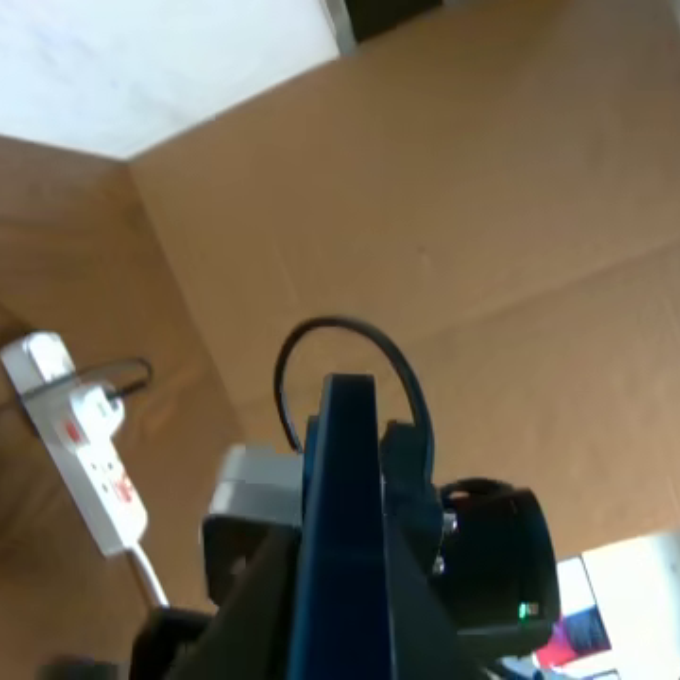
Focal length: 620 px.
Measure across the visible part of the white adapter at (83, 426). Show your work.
Actual span ≈ 20.6 cm
Edge pixels: (34, 333), (141, 533)
Apparent span = √((141 − 34)² + (533 − 333)²) = 227 px
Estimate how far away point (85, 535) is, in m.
0.534
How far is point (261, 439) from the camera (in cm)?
97.0
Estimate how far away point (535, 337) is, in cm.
86.8
